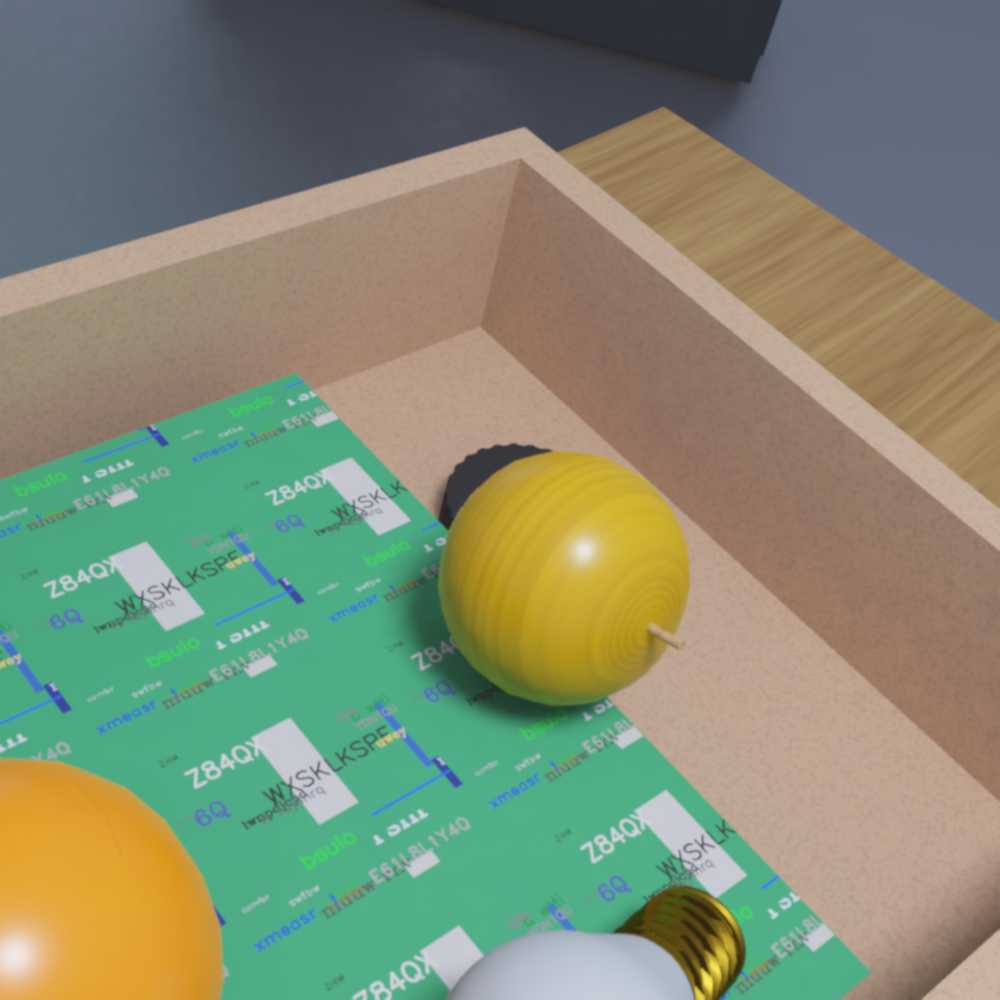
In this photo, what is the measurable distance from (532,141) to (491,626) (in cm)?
21.4

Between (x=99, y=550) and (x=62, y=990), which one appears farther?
(x=99, y=550)

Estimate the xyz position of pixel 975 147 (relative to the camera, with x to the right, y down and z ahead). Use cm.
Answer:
(63.2, -46.9, 202.7)

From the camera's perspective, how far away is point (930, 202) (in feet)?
6.243

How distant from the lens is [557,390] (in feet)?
1.747

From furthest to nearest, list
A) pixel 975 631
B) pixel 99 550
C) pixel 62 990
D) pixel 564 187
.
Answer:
pixel 564 187 > pixel 975 631 > pixel 99 550 > pixel 62 990

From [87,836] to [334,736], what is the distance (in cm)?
11.9

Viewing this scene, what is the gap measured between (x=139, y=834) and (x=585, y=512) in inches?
5.25

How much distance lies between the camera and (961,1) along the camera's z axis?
7.711 feet

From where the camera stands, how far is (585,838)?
0.369 m

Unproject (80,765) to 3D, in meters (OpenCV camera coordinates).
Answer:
(-0.098, 0.062, 0.356)

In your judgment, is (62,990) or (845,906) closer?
(62,990)

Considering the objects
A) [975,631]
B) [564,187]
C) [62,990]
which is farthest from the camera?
[564,187]

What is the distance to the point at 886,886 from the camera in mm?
416

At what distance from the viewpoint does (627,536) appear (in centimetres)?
35.8

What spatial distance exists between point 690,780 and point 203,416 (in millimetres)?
175

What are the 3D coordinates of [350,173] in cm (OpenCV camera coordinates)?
(-16.7, -36.4, 169.9)

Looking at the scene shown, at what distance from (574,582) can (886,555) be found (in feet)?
0.432

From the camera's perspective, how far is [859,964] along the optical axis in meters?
0.359

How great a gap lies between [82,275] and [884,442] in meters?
0.229

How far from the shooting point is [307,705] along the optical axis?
381 millimetres

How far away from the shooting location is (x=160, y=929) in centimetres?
26.0

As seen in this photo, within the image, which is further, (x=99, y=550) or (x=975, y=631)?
(x=975, y=631)
